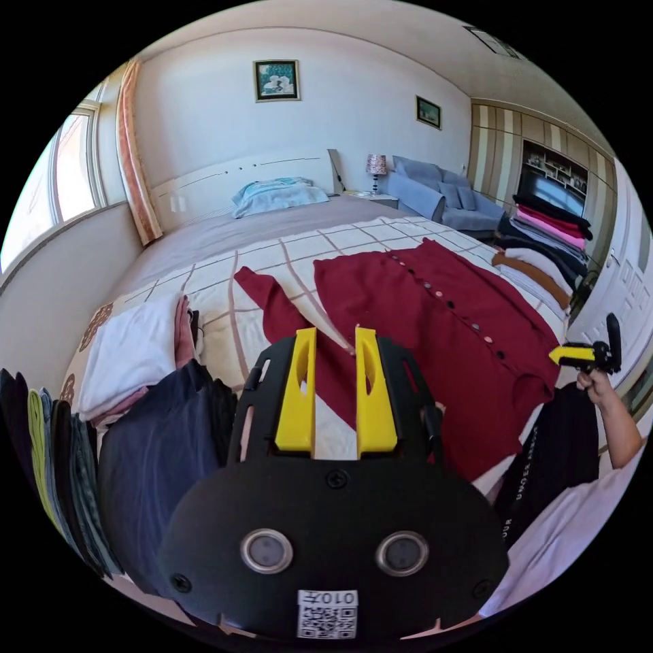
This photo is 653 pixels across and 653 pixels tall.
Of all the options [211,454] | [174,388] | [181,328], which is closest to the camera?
[211,454]

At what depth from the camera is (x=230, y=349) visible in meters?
0.38

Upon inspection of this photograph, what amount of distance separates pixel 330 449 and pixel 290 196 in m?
1.93

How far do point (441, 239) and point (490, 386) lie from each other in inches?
33.40

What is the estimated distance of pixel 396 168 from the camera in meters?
1.95

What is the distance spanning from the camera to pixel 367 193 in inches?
80.81

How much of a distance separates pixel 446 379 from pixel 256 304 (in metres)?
0.46

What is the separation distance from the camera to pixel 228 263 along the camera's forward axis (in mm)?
689

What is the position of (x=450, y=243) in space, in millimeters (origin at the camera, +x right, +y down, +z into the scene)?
(614, -445, 787)

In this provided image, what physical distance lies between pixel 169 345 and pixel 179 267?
0.76 metres

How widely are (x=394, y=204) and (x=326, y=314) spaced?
246.3 centimetres

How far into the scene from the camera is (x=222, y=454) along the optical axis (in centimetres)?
15.4

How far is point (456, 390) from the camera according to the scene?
28.6 cm

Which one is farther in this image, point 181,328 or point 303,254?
point 303,254

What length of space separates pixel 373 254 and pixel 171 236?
1973 mm

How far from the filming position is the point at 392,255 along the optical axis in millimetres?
640

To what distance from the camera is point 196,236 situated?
3.792ft

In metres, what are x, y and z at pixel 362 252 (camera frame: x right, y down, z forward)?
(0.130, -0.307, 0.689)

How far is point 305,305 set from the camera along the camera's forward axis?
1.545ft

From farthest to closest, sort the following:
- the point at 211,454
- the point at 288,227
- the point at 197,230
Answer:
the point at 197,230 → the point at 288,227 → the point at 211,454

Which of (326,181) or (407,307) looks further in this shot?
(326,181)

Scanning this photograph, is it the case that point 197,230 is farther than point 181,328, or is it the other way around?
point 197,230

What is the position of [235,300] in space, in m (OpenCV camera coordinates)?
(-0.265, -0.091, 0.503)
